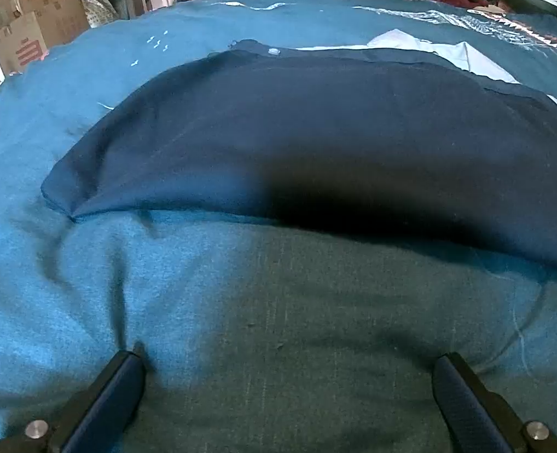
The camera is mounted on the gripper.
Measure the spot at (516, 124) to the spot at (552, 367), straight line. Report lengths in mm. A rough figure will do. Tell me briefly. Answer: distance from the spot at (516, 124) to the spot at (552, 367) is roughly 142 mm
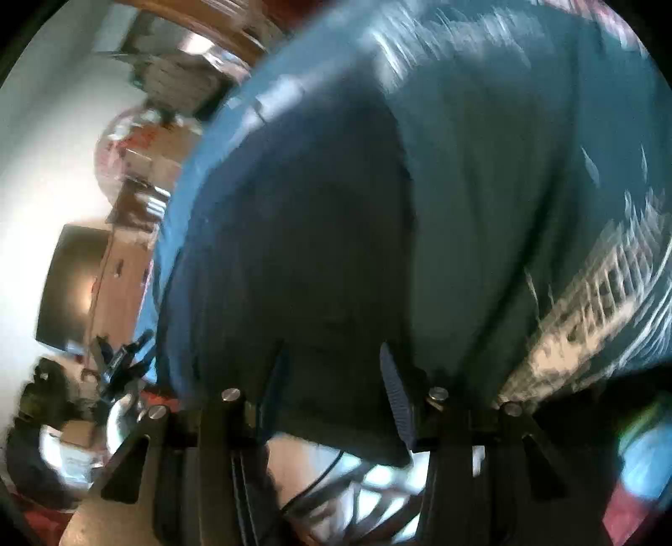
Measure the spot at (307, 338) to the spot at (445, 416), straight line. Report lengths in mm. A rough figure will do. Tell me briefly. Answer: distance from the spot at (307, 338) to the spot at (445, 416) is roughly 126 mm
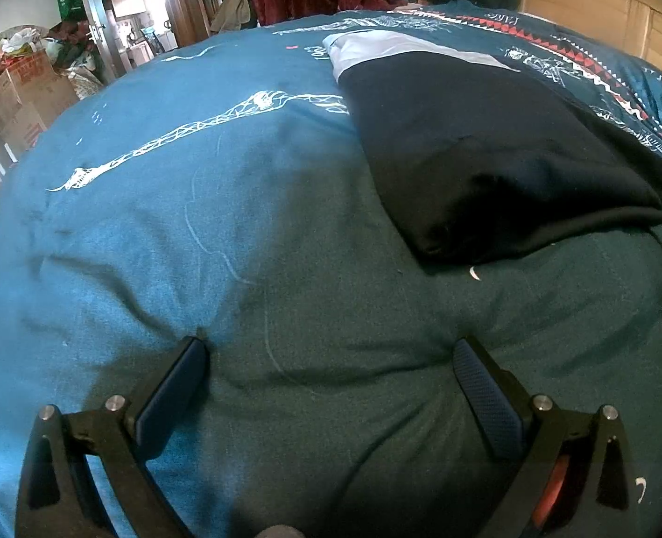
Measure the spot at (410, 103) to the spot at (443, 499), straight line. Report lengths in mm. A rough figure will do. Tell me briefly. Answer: distance from the spot at (410, 103) to the spot at (443, 499) is roughly 194 mm
